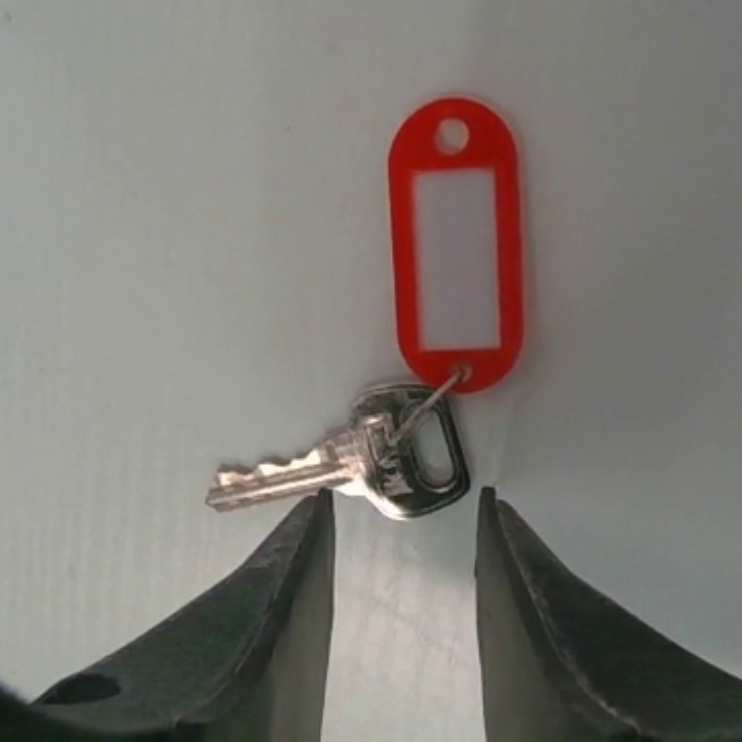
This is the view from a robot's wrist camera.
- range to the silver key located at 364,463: 7 inches.
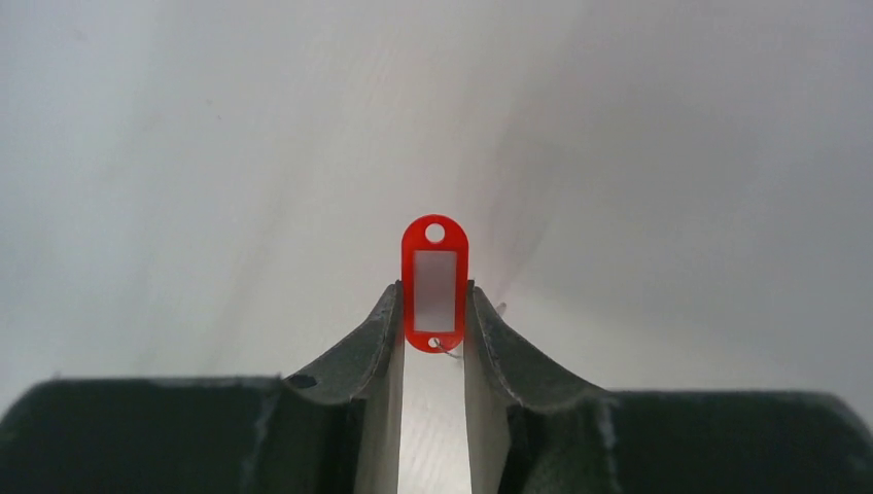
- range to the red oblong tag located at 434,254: 6 inches.
